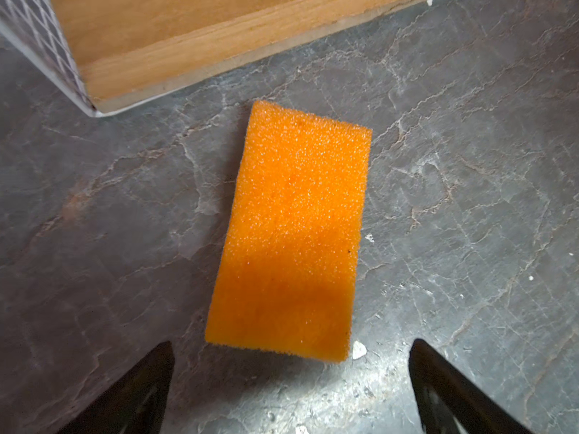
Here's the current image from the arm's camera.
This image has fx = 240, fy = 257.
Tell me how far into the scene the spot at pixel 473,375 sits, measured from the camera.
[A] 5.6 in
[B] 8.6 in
A
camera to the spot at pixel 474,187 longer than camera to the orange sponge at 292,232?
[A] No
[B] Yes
B
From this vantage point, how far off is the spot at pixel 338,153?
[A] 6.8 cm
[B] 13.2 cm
B
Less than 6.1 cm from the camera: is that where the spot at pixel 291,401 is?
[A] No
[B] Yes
A
